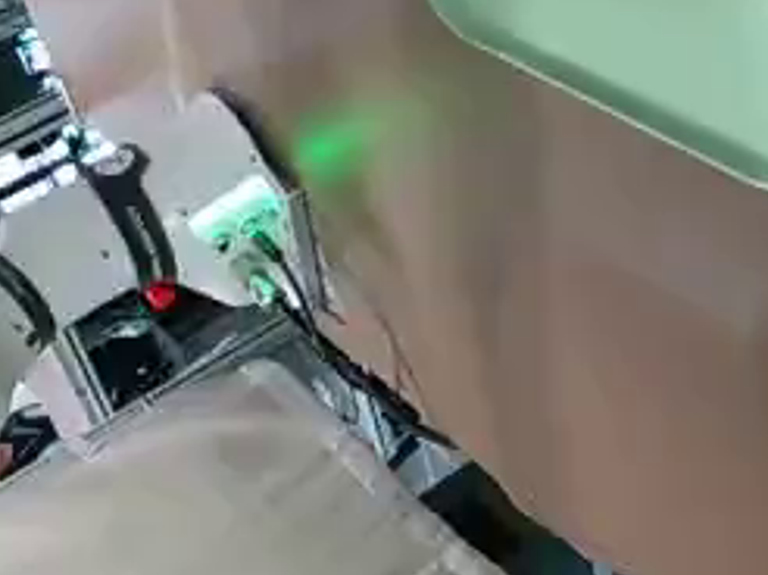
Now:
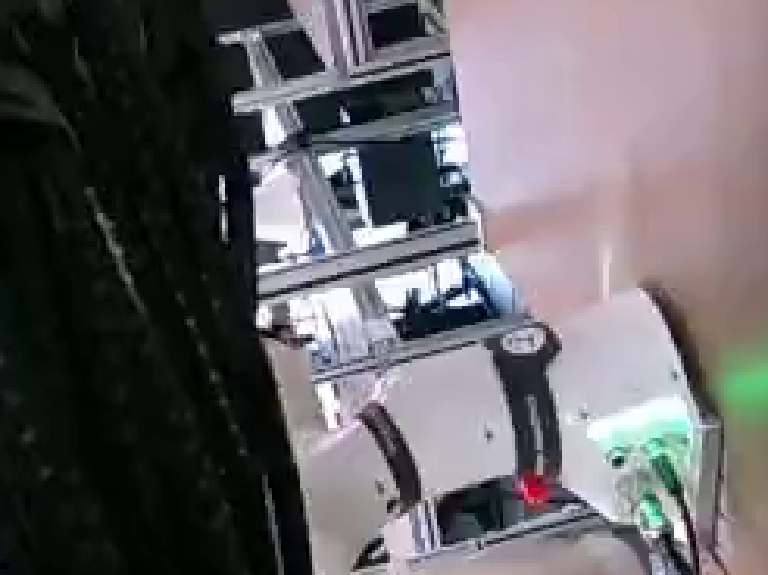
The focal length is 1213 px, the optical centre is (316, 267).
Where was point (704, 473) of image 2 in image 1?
[298, 238]
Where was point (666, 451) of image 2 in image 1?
[261, 227]
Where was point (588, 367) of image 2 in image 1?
[178, 172]
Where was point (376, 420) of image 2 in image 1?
out of view
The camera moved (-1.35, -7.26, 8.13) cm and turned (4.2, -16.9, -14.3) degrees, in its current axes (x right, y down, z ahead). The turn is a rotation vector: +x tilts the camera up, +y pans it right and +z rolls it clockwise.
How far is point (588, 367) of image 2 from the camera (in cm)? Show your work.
In image 1: (178, 172)
Lens distortion: small
With the camera's turn undone = (178, 172) rotated by (-4.2, 16.9, 14.3) degrees = (552, 274)
Disparity in y = 274 − 367 = -93 px
Pixels from centre = 274 − 267 = 7 px
Depth = (focal length × move down − pixels from centre × move ahead) / disparity = (1213 × (-7.26) − 7 × 8.13) / (-93) = (-8806.38 − 56.91) / (-93) = -8863.29 / (-93) = 95.3 cm
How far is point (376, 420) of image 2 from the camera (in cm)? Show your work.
In image 1: out of view, so can't triangulate
Depth ≈ 95.6 cm
